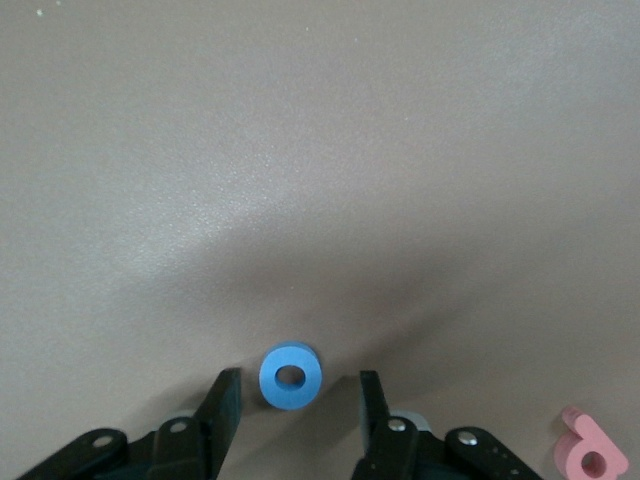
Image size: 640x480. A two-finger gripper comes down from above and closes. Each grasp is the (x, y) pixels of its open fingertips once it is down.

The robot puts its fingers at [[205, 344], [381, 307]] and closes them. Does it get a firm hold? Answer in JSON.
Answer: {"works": false, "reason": "slips"}

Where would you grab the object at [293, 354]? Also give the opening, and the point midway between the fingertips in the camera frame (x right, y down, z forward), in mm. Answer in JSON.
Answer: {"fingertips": [[231, 377], [347, 370]], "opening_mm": 46, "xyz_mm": [-13, 52, 155]}

